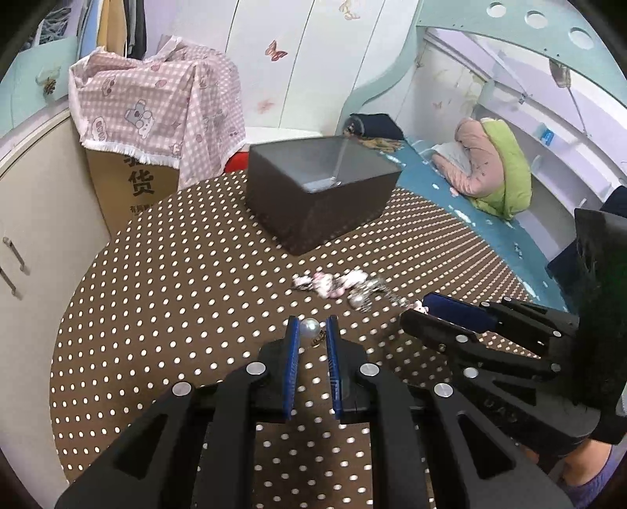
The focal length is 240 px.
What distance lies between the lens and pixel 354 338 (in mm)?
175

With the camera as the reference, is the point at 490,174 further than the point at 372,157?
Yes

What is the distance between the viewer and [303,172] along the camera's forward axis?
11.13 inches

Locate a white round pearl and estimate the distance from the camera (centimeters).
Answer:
(310,328), 13.2 centimeters

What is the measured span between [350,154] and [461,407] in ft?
0.982

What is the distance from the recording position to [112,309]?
0.136 metres

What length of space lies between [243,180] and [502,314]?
0.994 ft

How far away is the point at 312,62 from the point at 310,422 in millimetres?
1568

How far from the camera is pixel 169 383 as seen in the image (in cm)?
11.9

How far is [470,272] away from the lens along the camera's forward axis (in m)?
0.266

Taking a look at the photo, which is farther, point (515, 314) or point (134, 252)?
point (134, 252)

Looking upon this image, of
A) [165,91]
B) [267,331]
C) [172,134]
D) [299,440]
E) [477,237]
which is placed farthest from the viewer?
[172,134]

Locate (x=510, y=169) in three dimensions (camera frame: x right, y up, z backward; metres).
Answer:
(1.163, 0.554, -1.006)

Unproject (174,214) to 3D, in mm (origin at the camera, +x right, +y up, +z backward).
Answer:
(-145, 49, -217)

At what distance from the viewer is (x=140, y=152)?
0.507 m

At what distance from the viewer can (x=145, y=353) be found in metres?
0.127

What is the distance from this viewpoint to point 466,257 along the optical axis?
28.6 cm

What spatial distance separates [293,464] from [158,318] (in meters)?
0.134
